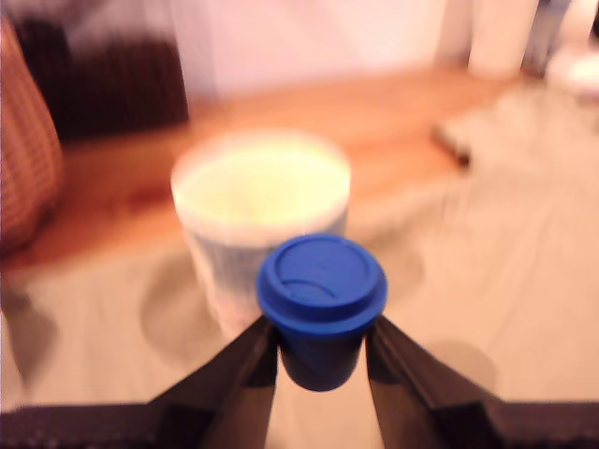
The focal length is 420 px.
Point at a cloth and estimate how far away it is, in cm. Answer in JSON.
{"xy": [488, 253], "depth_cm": 27.3}
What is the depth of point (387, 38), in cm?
57.8
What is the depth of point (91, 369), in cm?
20.5
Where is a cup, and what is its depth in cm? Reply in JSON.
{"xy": [255, 189], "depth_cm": 23.2}
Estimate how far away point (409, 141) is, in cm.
41.7
